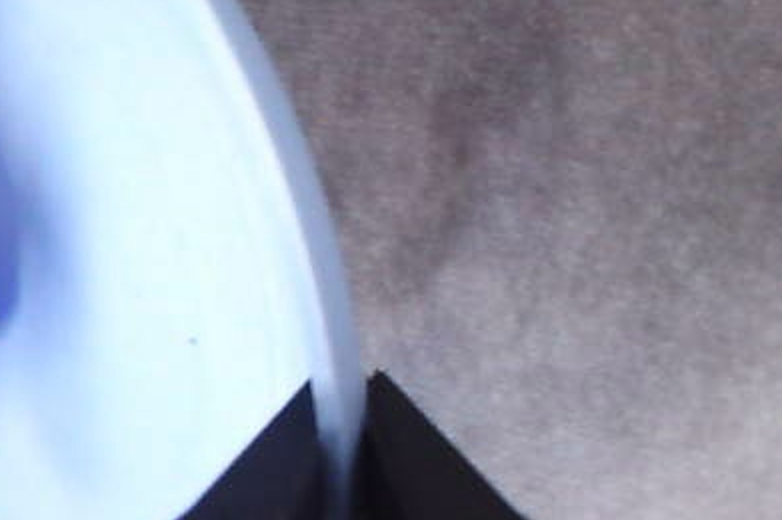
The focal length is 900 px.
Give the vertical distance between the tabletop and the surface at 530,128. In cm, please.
around 0.0 centimeters

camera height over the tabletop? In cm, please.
around 19.5 centimeters

